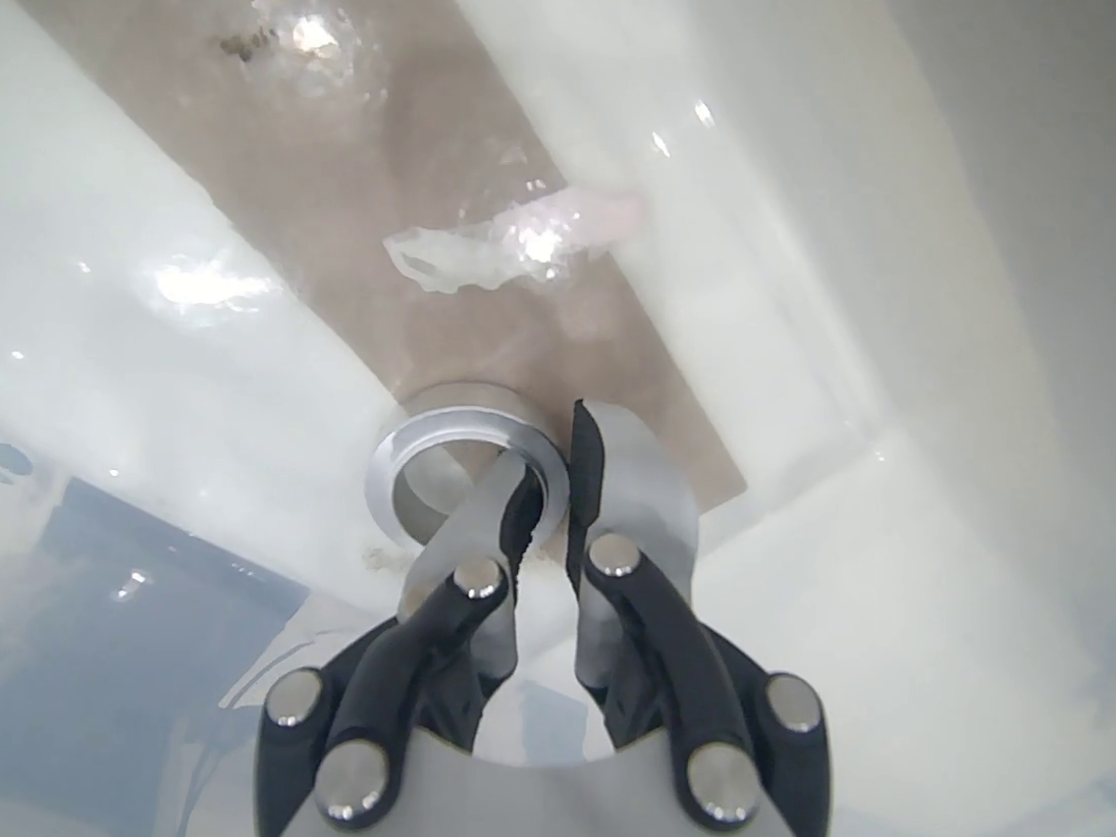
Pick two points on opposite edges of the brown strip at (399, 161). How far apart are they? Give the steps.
Physical span: about 5.6 cm
Endpoints: (283, 274), (495, 69)
Span in pixels = sqrt((495 - 283)^2 + (274 - 69)^2) = 295 px
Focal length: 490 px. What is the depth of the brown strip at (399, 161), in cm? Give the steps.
Depth = focal length * physical span / span in pixels = 490 * 5.6 / 295 = 9.3 cm
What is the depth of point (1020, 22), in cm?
8.2
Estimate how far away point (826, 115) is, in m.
0.090
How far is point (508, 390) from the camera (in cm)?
11.6
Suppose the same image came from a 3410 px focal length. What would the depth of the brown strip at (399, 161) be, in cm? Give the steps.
Depth = focal length * physical span / span in pixels = 3410 * 5.6 / 295 = 64.7 cm
